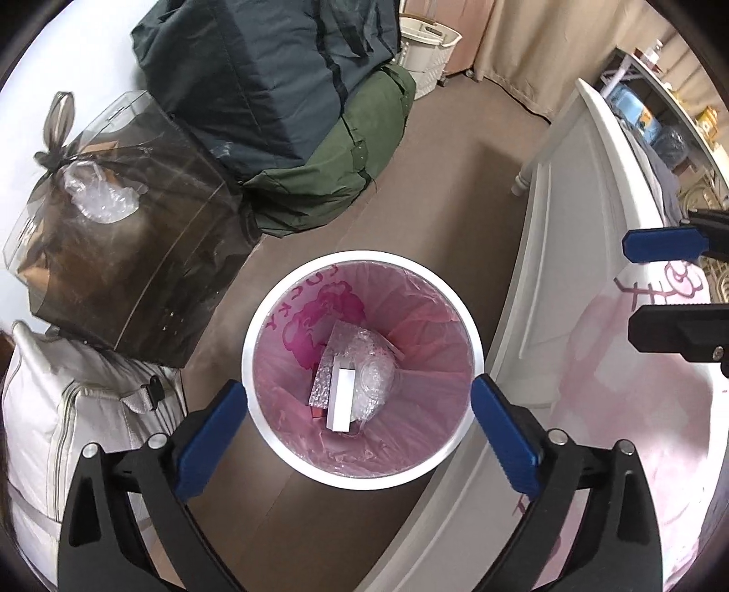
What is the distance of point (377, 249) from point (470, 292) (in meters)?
0.24

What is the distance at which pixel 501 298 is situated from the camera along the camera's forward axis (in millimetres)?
628

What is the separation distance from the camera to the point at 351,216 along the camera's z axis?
65.5 centimetres

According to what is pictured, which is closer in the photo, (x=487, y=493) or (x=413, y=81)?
(x=487, y=493)

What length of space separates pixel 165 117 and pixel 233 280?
1.244 feet

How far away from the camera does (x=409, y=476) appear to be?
0.24m

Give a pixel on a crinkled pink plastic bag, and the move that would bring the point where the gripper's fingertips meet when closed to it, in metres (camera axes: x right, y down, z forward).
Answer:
(423, 401), offset (0.085, 0.095, 0.226)

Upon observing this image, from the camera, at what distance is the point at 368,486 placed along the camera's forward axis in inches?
9.15

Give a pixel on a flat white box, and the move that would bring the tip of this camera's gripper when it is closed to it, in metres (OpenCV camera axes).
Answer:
(342, 401), offset (-0.028, 0.117, 0.293)

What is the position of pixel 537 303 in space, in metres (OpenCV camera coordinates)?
(0.288, -0.003, 0.389)

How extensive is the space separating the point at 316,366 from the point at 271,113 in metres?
0.39

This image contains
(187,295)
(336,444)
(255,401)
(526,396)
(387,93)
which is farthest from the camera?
(387,93)

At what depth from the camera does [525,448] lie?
6.2cm

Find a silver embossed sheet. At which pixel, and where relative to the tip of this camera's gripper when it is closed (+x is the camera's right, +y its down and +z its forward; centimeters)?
[326, 378], offset (-5.4, 8.2, 30.7)

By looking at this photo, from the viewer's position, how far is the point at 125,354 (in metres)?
0.31

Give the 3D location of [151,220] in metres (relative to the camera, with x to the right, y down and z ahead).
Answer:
(-0.266, -0.108, 0.271)

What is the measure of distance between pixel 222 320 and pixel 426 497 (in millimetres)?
512

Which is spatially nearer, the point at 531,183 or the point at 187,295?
the point at 187,295

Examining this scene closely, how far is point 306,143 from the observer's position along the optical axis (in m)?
0.39

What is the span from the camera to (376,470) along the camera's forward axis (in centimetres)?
25.6
